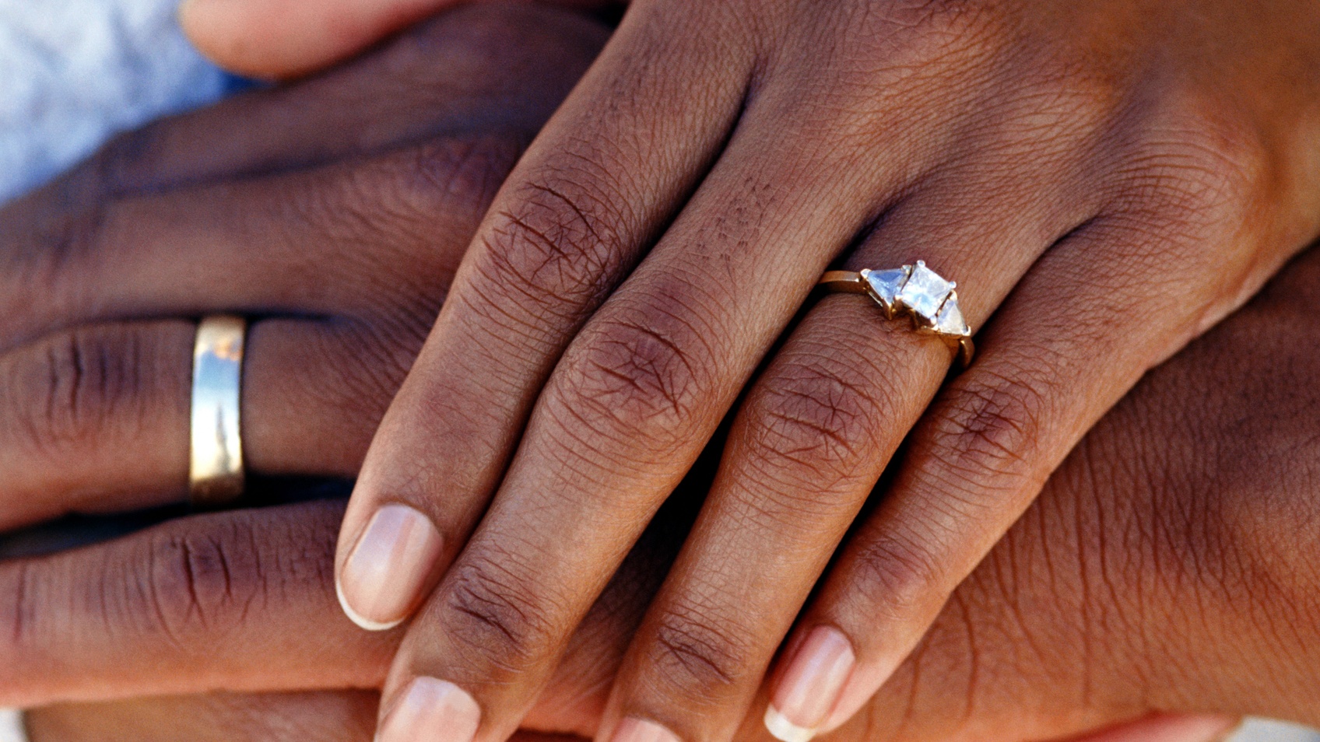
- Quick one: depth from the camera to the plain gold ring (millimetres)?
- 163 mm.
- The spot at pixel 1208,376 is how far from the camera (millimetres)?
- 162 mm.
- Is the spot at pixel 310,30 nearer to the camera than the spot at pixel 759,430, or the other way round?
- The spot at pixel 759,430.
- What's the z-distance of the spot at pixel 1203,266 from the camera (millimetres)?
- 155 mm.
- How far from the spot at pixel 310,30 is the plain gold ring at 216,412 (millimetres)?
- 52 mm.
